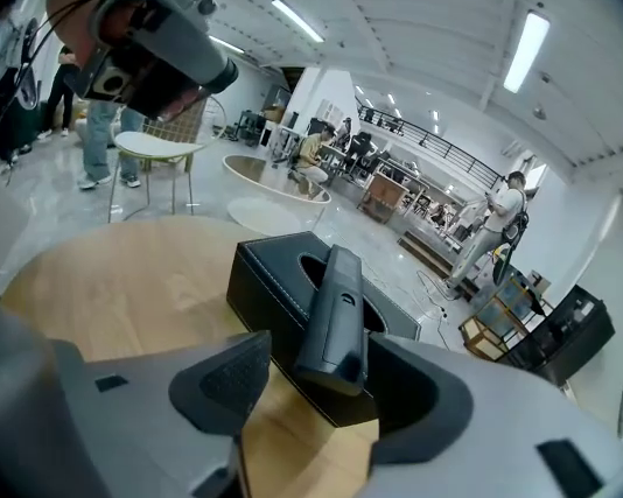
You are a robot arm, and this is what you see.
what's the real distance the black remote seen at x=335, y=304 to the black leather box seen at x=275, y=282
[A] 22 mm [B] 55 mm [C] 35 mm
B
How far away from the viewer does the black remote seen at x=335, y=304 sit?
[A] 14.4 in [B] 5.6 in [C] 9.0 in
B
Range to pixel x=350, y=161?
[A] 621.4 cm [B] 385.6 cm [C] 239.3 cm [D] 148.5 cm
B
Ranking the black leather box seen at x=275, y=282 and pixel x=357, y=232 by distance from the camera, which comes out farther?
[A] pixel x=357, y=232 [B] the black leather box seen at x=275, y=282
A
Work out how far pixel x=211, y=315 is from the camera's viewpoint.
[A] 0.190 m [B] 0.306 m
A
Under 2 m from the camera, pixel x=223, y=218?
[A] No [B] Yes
B
